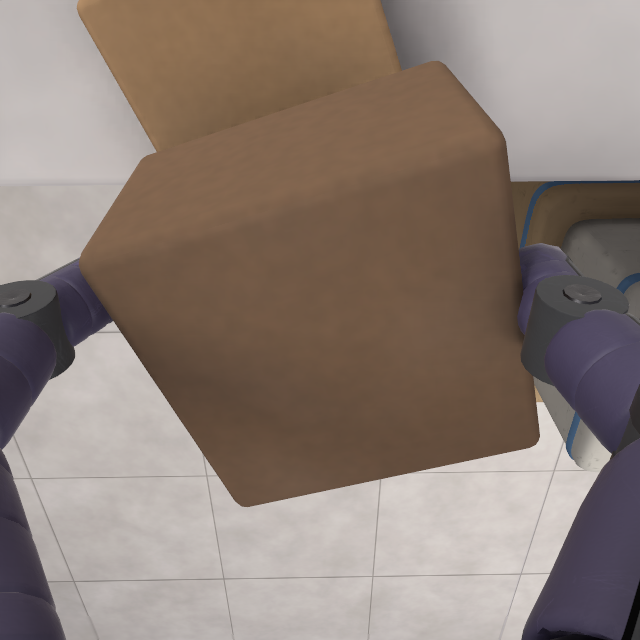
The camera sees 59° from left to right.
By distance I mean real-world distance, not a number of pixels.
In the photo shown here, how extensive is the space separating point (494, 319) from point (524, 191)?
66.2 centimetres

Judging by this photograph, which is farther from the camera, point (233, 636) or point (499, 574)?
point (233, 636)

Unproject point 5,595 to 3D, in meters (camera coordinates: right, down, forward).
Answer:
(-0.034, 0.030, 0.061)

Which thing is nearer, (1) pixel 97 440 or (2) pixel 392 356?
(2) pixel 392 356

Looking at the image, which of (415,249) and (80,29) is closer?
(415,249)

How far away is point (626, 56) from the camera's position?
9.41 inches

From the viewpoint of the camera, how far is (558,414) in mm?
711

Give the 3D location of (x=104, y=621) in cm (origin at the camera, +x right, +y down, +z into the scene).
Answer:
(-77.1, 107.9, 200.7)

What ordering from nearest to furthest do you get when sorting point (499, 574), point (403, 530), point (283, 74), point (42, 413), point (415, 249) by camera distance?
point (415, 249)
point (283, 74)
point (42, 413)
point (403, 530)
point (499, 574)

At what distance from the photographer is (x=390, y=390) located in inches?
5.32

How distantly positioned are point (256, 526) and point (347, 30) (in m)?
1.728

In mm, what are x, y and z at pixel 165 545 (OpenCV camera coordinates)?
(-489, 714, 1776)

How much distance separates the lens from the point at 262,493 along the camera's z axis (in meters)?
0.158

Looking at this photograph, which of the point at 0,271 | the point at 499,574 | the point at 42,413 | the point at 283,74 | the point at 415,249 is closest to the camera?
the point at 415,249

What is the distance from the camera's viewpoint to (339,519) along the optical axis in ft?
5.641

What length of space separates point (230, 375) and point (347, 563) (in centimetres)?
188.6

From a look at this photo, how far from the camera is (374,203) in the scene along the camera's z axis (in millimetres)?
106

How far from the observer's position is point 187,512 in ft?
5.548

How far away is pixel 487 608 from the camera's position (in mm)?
1999

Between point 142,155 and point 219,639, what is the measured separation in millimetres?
2239

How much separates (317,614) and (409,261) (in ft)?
7.116

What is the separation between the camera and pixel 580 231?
66.3 cm
